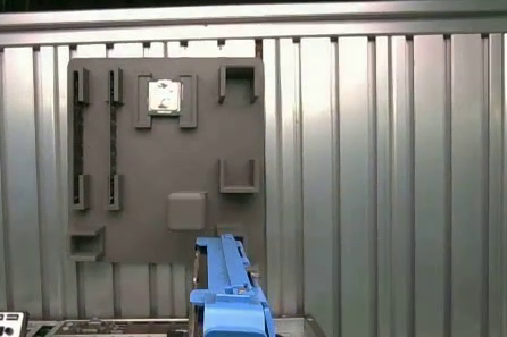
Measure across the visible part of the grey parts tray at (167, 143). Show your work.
Real span ≈ 21.4 cm
Edge pixels: (166, 59), (166, 262)
Span in the image = 262 - 59 = 203 px
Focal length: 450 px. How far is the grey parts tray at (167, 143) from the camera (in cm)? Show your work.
Distance = focal length × real span / span in the image = 450 × 21.4 / 203 = 47.4 cm
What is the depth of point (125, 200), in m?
0.476
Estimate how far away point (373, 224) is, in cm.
48.0
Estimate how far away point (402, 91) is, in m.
0.474
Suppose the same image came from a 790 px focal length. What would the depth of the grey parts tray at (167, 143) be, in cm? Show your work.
Distance = focal length × real span / span in the image = 790 × 21.4 / 203 = 83.3 cm
